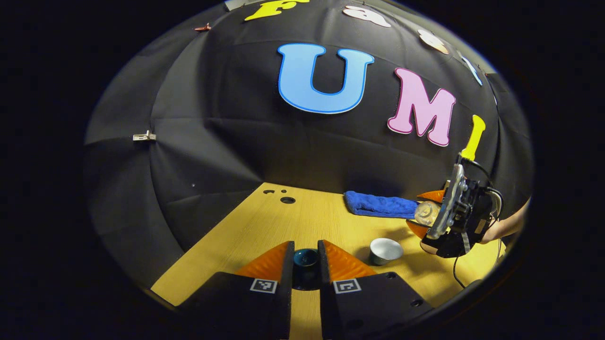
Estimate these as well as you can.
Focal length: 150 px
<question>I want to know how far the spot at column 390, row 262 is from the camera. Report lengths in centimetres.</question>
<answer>approximately 24.8 cm</answer>
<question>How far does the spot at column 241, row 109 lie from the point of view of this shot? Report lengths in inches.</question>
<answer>approximately 18.6 in</answer>
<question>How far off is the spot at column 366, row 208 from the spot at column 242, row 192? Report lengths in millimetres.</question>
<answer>approximately 508 mm</answer>
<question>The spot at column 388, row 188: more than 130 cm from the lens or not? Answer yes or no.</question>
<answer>no</answer>
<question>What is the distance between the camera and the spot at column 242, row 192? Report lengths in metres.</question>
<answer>approximately 0.626 m</answer>
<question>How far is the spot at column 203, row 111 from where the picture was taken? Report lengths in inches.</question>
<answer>approximately 18.0 in</answer>
